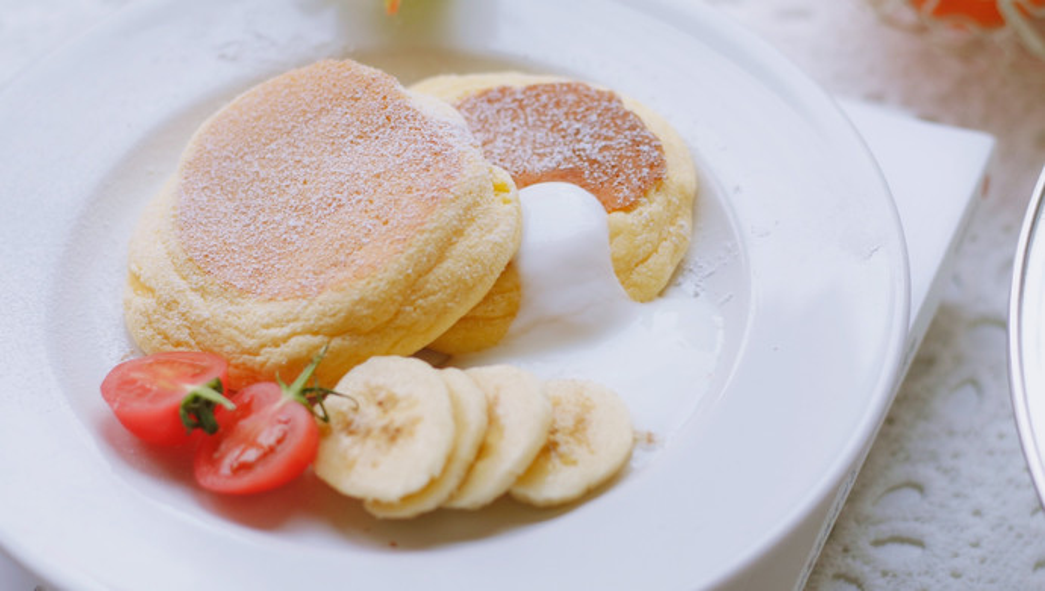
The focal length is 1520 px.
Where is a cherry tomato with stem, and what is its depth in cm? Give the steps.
Pixel: (262, 437)
Edge pixels: (203, 487), (321, 356)
Apparent size = √((321 - 203)² + (487 - 356)²) = 176 px
True size ≈ 4.0 cm
Distance from the camera = focal length · true size / apparent size = 1520 · 4.0 / 176 = 34.5 cm
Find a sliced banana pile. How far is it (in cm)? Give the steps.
Pixel: (468, 438)
Edge pixels: (320, 441), (632, 438)
Apparent size = √((632 - 320)² + (441 - 438)²) = 312 px
True size ≈ 7.1 cm
Distance from the camera = focal length · true size / apparent size = 1520 · 7.1 / 312 = 34.6 cm
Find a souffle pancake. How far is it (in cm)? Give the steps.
Pixel: (321, 228)
Edge pixels: (127, 288), (503, 170)
Apparent size = √((503 - 127)² + (288 - 170)²) = 394 px
True size ≈ 9.8 cm
Distance from the camera = focal length · true size / apparent size = 1520 · 9.8 / 394 = 37.8 cm
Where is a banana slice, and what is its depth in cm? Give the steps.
Pixel: (458, 456)
Edge pixels: (409, 517), (480, 390)
Apparent size = √((480 - 409)² + (517 - 390)²) = 145 px
True size ≈ 3.2 cm
Distance from the camera = focal length · true size / apparent size = 1520 · 3.2 / 145 = 33.5 cm
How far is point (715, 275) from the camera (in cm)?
40.8
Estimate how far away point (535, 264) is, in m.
0.388
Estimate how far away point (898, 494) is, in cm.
41.2
